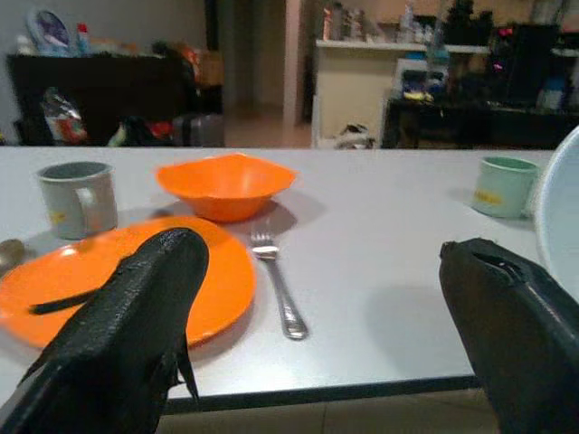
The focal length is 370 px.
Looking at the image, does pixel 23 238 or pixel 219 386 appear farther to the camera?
pixel 23 238

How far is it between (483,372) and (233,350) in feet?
0.804

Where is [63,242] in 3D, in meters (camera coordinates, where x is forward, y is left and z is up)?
(0.436, 0.272, -0.032)

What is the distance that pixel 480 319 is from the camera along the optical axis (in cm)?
7.9

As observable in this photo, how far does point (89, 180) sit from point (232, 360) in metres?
0.275

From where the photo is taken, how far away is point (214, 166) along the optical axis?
22.69 inches

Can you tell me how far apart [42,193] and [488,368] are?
1.562 feet

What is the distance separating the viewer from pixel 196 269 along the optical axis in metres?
0.092

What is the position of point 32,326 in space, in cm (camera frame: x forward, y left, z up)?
(29.3, 20.9, -8.9)

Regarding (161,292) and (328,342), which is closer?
(161,292)

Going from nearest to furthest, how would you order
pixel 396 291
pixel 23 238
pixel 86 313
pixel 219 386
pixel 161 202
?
pixel 86 313, pixel 219 386, pixel 396 291, pixel 23 238, pixel 161 202

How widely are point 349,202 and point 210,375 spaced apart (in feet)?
1.189

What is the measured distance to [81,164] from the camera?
468mm

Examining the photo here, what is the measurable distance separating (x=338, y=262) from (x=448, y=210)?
0.241m

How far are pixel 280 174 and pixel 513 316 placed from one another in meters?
0.479

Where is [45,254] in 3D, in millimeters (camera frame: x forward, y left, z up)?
(383, 258, -40)

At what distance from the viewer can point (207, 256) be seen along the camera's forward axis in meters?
0.104

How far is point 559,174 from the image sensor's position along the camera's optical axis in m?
0.196

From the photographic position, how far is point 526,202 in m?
0.524

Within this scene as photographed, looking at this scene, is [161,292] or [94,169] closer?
[161,292]

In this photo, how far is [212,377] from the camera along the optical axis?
27.0cm

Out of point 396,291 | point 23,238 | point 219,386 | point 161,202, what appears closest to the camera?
point 219,386

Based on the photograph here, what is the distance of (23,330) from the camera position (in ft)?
0.941
